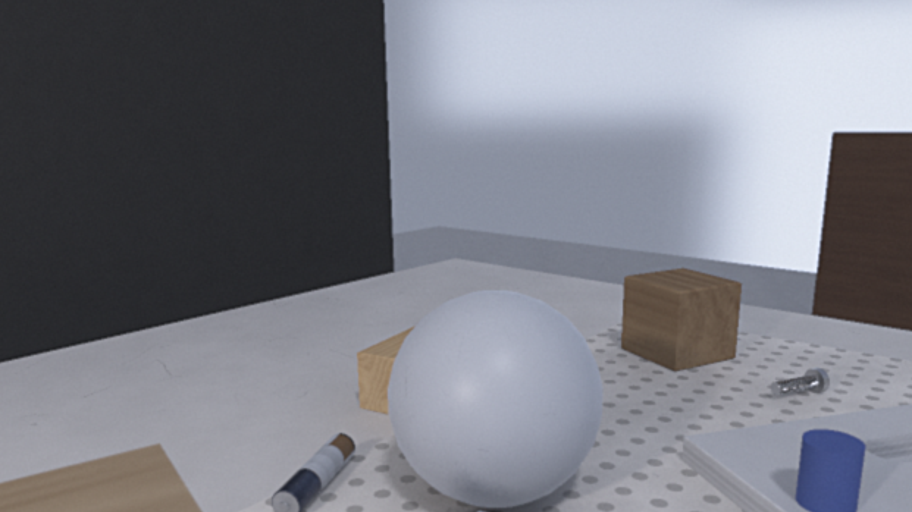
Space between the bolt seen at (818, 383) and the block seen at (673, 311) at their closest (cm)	4.4
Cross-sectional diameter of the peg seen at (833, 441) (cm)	1.7
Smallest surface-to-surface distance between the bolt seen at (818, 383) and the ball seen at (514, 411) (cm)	11.7
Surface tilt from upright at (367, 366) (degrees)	0
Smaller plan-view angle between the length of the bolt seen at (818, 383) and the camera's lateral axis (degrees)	22
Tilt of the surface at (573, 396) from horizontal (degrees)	76
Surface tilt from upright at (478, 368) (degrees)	36
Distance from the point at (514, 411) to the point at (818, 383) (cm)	19.1
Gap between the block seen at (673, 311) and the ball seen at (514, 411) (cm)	11.3
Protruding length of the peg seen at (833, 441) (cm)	2.1
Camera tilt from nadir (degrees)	79
